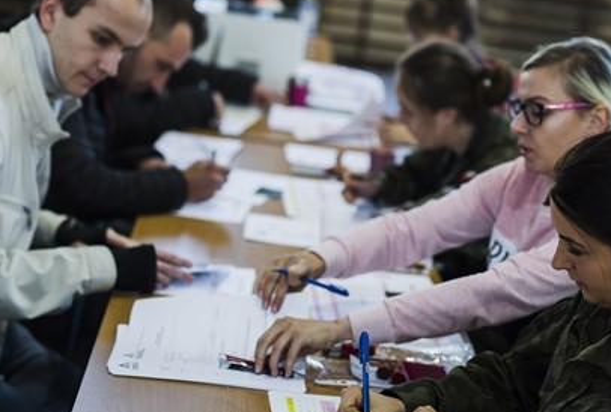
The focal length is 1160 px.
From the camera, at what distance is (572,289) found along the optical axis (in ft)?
7.70

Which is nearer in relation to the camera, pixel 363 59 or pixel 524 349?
pixel 524 349

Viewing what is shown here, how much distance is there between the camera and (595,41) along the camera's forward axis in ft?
8.70

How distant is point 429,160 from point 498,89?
45 cm

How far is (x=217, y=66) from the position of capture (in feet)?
16.5

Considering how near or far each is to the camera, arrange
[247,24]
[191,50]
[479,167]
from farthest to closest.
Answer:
1. [247,24]
2. [191,50]
3. [479,167]

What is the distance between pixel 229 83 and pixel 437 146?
1587 mm

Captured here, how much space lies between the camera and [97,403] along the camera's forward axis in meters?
1.92

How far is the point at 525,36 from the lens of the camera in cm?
911

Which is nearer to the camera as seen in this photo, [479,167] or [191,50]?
[479,167]

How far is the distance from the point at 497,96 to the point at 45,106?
4.79 feet

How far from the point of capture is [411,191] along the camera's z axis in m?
3.75

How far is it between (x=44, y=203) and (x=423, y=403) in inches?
70.2

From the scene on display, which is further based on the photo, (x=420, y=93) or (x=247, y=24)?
(x=247, y=24)

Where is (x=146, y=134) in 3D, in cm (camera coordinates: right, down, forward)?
(-58, -26, 425)

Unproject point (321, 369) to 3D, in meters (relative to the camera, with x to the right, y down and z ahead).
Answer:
(0.03, 0.30, 2.17)

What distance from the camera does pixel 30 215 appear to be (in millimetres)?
2685

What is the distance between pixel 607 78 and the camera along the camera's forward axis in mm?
2497

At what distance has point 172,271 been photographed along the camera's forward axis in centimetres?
253

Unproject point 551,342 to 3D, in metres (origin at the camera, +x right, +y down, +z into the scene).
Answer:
(0.43, 0.24, 2.01)

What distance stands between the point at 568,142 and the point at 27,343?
1.43 meters

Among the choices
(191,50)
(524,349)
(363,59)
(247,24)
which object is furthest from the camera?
(363,59)

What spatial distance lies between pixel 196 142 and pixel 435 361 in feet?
6.77
